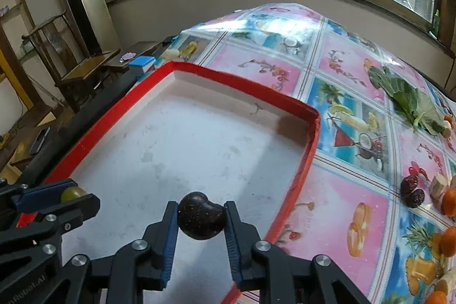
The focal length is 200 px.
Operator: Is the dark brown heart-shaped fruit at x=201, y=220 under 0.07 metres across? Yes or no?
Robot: Yes.
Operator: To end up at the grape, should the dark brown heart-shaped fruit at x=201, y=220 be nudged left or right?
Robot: Left.
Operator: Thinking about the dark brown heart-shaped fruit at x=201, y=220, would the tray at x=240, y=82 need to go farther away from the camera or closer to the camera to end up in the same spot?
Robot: Closer.
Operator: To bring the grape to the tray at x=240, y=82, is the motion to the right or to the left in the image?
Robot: Right.
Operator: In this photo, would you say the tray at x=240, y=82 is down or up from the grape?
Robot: Up.
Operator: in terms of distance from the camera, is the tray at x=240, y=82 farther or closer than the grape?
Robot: Farther.
